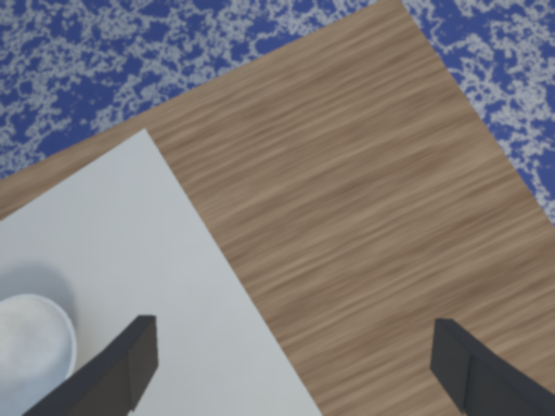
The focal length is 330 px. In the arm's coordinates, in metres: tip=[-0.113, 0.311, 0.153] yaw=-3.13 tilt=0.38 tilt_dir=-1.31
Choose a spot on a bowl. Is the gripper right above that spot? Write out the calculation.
Bowl: at (33, 351)
Going straight down, the gripper lands at: (300, 305)
Gap right in the image ≈ -0.223 m
Gap up in the image ≈ -0.041 m
Image right, in the arm's axes = (cos(yaw), sin(yaw)) = (cos(-3.13), sin(-3.13)) = (-1.000, -0.012)
Image up, in the arm's axes = (-sin(yaw), cos(yaw)) = (0.012, -1.000)
Move = gap right × image right + gap up × image up = -0.223 × (-1.000, -0.012) + (-0.041) × (0.012, -1.000) = (0.223, 0.044) m
Goal = tip + move = (-0.113, 0.311) + (0.223, 0.044) = (0.110, 0.355) m
Length of the move = √(0.223² + 0.044²) = 0.227 m
Lined up (within 0.02 m)? 0.227 ≥ 0.02, so no
